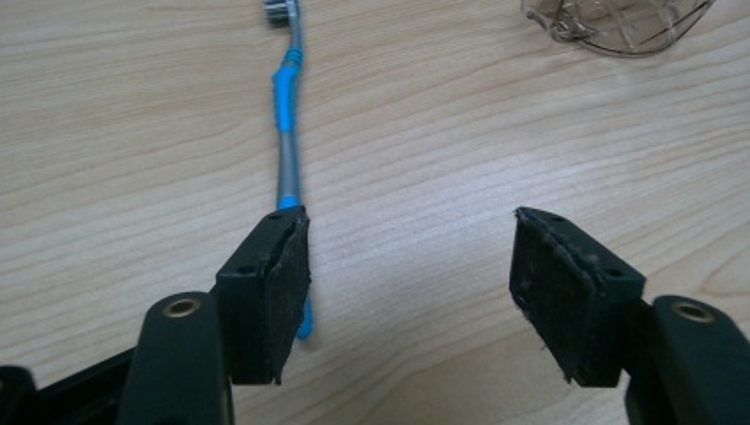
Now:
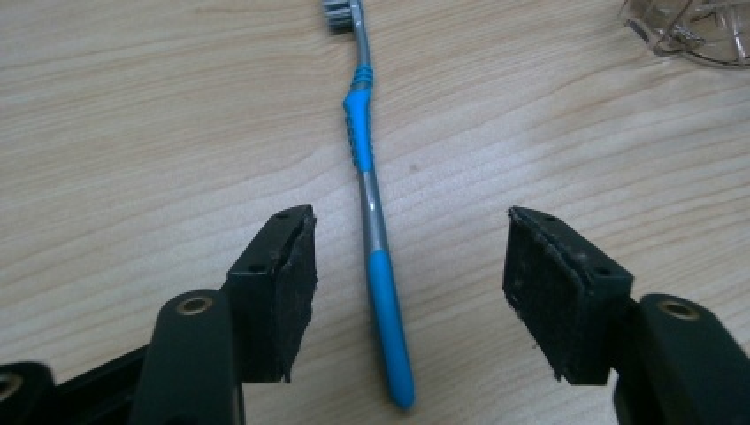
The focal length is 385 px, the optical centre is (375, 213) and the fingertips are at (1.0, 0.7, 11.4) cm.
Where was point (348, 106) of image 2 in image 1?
[275, 78]
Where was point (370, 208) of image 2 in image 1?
[285, 162]
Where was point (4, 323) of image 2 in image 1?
out of view
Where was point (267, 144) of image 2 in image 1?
[201, 115]
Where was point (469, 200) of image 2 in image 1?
[384, 161]
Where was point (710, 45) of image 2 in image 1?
[602, 34]
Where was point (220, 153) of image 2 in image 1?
[155, 122]
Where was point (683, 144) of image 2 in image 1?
[584, 116]
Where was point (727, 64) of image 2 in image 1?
[622, 53]
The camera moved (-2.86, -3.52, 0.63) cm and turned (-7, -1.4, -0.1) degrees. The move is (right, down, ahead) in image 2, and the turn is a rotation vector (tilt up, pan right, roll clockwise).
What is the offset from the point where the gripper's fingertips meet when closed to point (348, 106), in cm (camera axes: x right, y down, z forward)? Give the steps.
In image 1: (275, 78)
Lens distortion: small
With the camera's turn undone = (275, 78) rotated by (7, 1.4, 0.1) degrees = (280, 23)
Disparity in y = 23 - 106 = -83 px
Pixels from centre = 23 - 213 = -190 px
Depth = (focal length × move down - pixels from centre × move ahead) / disparity = (385 × (-3.52) - (-190) × 0.63) / (-83) = (-1355.2 - (-119.7)) / (-83) = -1235.5 / (-83) = 14.9 cm
Right of the camera = (x - centre x) × depth / focal length = (348 - 375) × 14.9 / 385 = -1.0 cm
Down from the camera = (y - centre y) × depth / focal length = (106 - 213) × 14.9 / 385 = -4.1 cm
From the fingertips = (right, down, depth) - fingertips = (-1.0, -4.1, 14.9) - (1.0, 0.7, 11.4) = (-2.0, -4.8, 3.5) cm
Between the fingers? no
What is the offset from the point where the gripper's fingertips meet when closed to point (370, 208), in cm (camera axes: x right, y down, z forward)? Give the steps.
In image 1: (285, 162)
Lens distortion: small
With the camera's turn undone = (285, 162) rotated by (7, 1.4, 0.1) degrees = (293, 113)
Disparity in y = 113 - 208 = -95 px
Pixels from centre = 113 - 213 = -100 px
Depth = (focal length × move down - pixels from centre × move ahead) / disparity = (385 × (-3.52) - (-100) × 0.63) / (-95) = (-1355.2 - (-63)) / (-95) = -1292.2 / (-95) = 13.6 cm
Right of the camera = (x - centre x) × depth / focal length = (370 - 375) × 13.6 / 385 = -0.2 cm
Down from the camera = (y - centre y) × depth / focal length = (208 - 213) × 13.6 / 385 = -0.2 cm
From the fingertips = (right, down, depth) - fingertips = (-0.2, -0.2, 13.6) - (1.0, 0.7, 11.4) = (-1.2, -0.9, 2.2) cm
Between the fingers? no
